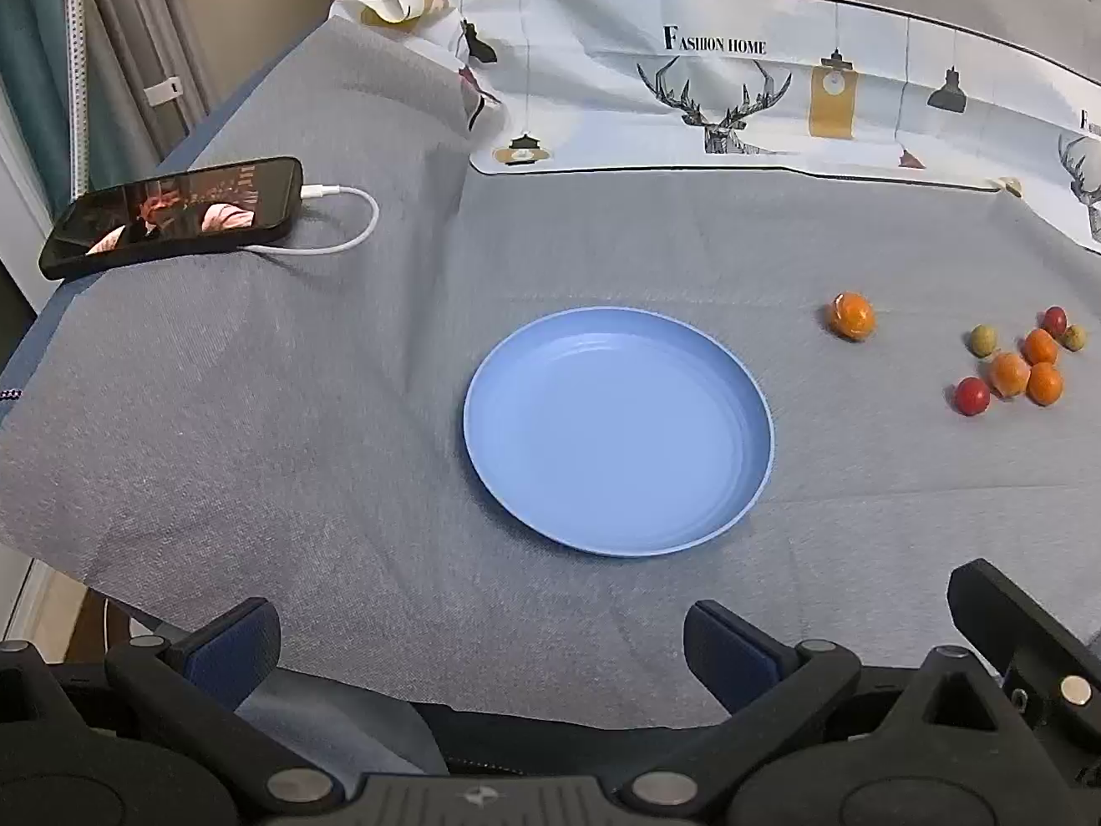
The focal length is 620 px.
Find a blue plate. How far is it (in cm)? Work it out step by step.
Pixel: (617, 429)
Edges: (464, 432), (773, 432)
Size in the image = 773 - 464 = 309 px
Real size ≈ 20.1 cm
Depth = focal length × real size / size in the image = 620 × 20.1 / 309 = 40.3 cm
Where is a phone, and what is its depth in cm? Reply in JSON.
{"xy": [227, 207], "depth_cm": 31.3}
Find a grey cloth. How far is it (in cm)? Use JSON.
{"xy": [222, 429], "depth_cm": 26.8}
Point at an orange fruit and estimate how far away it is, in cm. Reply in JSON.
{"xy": [849, 312], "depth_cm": 43.8}
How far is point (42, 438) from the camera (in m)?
0.23
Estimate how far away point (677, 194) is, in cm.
57.2
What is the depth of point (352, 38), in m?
0.41
